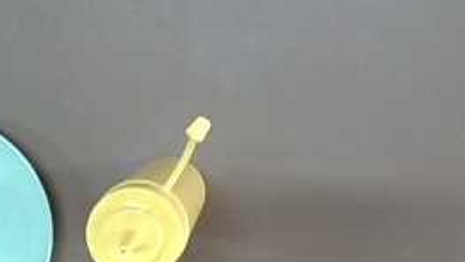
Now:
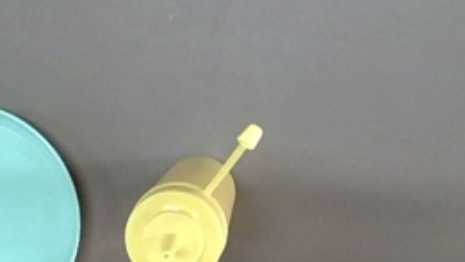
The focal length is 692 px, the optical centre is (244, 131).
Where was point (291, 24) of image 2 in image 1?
[252, 21]
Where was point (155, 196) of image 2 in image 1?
[115, 194]
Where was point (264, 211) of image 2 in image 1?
[235, 208]
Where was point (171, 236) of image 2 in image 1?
[131, 232]
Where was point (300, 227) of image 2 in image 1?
[271, 222]
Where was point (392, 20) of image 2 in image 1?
[352, 13]
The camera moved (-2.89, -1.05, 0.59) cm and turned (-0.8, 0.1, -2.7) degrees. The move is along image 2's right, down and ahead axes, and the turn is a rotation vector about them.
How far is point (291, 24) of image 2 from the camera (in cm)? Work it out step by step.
In image 1: (252, 21)
Lens distortion: small
Without the rotation = (252, 21) rotated by (0.8, -0.1, 2.7) degrees = (256, 12)
Shift in x = 256 - 291 = -35 px
Pixels from centre = 256 - 244 = 12 px
Depth = (focal length * move right - pixels from centre * move ahead) / shift = (692 * (-2.89) - 12 * 0.59) / (-35) = (-1999.88 - 7.08) / (-35) = -2006.96 / (-35) = 57.3 cm
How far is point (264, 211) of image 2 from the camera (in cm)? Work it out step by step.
In image 1: (235, 208)
Lens distortion: small
Without the rotation = (235, 208) rotated by (0.8, -0.1, 2.7) degrees = (230, 198)
Shift in x = 230 - 264 = -34 px
Pixels from centre = 230 - 244 = -14 px
Depth = (focal length * move right - pixels from centre * move ahead) / shift = (692 * (-2.89) - (-14) * 0.59) / (-34) = (-1999.88 - (-8.26)) / (-34) = -1991.62 / (-34) = 58.6 cm
